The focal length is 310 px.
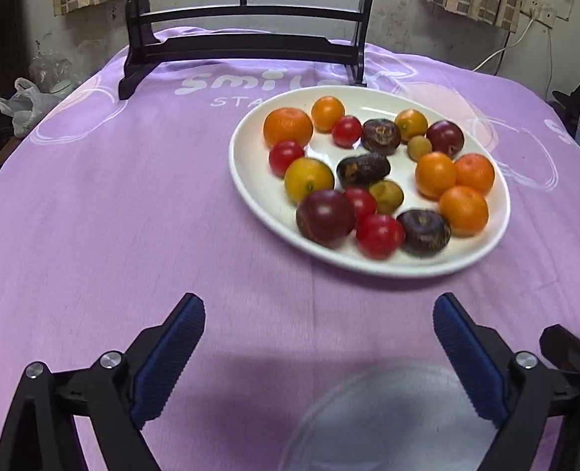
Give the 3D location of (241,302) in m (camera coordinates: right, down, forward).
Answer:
(-0.032, 0.044, 0.196)

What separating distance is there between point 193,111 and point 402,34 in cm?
90.6

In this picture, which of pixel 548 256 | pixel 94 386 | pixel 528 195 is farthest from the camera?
pixel 528 195

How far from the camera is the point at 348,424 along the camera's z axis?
0.491 feet

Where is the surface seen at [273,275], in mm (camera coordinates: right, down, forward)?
(-11, 28, 209)

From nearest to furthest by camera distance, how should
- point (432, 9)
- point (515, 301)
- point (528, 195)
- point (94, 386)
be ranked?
point (94, 386) < point (515, 301) < point (528, 195) < point (432, 9)

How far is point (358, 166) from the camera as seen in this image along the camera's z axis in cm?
22.2

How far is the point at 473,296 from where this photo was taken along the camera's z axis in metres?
0.200

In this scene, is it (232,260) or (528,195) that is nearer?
(232,260)

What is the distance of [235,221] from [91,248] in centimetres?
12.5

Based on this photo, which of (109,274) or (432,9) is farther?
(432,9)

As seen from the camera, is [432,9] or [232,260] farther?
[432,9]

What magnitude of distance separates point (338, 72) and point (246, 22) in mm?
687

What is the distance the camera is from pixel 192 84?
14.83 inches

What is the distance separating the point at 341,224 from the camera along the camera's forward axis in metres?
0.192

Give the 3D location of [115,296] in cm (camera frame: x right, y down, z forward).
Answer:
(-12.5, 4.5, 19.0)

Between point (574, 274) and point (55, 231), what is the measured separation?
0.495 meters

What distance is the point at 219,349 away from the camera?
176 millimetres

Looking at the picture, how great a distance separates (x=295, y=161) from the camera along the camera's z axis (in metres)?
0.226

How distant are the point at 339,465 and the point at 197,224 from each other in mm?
195

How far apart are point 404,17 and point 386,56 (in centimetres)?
57.4

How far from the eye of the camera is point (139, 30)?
0.350 m

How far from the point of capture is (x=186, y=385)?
16.0cm
